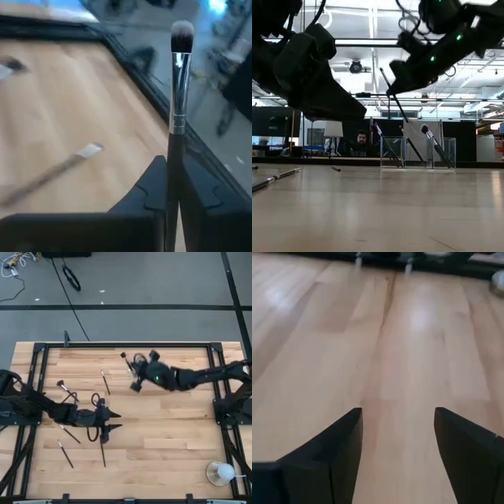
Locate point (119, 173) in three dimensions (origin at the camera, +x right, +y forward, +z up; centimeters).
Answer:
(-0.8, 31.0, -6.4)

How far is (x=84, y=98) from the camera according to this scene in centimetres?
39.4

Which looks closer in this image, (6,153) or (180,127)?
(180,127)

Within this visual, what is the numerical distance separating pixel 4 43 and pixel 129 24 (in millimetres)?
2700

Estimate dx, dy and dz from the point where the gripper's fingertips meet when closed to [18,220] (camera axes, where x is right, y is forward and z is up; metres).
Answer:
(-0.038, -0.071, 0.005)

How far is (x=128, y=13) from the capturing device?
3.140m

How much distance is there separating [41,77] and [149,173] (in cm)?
36.5

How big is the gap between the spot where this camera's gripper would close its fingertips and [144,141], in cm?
25.7

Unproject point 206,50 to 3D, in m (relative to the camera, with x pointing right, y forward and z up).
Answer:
(1.115, 3.070, 1.045)

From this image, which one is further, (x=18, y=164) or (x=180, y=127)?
(x=18, y=164)

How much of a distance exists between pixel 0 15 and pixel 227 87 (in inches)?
88.96

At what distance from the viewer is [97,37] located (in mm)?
540

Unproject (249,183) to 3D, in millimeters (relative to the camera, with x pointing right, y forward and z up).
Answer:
(907, 1580, -424)

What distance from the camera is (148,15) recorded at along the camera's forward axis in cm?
333.5

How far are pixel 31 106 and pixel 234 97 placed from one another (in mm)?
2300

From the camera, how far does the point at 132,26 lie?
9.424 ft

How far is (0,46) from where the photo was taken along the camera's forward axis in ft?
1.403

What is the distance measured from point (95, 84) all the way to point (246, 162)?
1690 millimetres

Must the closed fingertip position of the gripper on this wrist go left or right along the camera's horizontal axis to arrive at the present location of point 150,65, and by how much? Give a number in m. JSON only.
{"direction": "right", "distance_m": 0.036}

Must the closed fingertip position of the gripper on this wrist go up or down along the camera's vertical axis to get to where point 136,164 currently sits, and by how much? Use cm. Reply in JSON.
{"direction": "down", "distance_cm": 3.6}

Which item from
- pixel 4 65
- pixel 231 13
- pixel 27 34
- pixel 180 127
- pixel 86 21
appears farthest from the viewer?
pixel 231 13

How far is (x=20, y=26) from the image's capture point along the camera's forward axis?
46.8 cm

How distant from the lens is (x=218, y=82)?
252.3 centimetres

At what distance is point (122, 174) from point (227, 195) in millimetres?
252

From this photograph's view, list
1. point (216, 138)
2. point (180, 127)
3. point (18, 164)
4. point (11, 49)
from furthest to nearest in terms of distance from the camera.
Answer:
point (216, 138)
point (11, 49)
point (18, 164)
point (180, 127)

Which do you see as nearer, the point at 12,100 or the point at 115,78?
the point at 12,100

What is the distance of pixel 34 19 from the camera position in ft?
1.623
